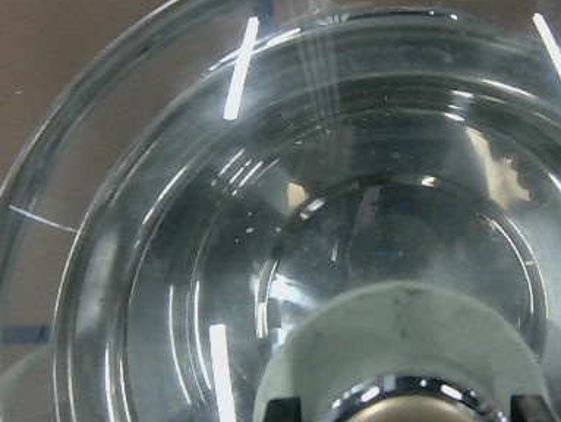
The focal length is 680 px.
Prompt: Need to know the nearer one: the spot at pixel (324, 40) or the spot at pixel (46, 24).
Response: spot at pixel (324, 40)

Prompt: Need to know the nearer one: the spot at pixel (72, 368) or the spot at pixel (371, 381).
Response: spot at pixel (371, 381)

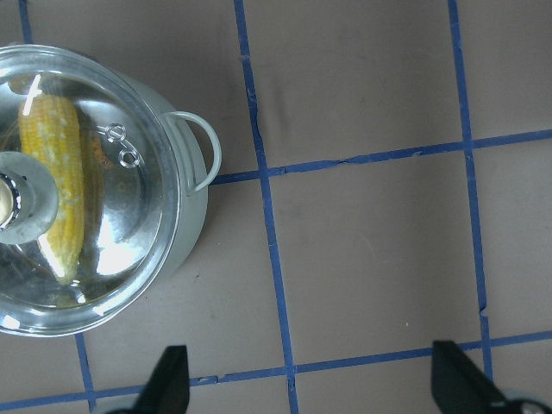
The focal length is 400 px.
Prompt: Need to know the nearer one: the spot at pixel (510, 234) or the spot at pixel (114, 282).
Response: spot at pixel (114, 282)

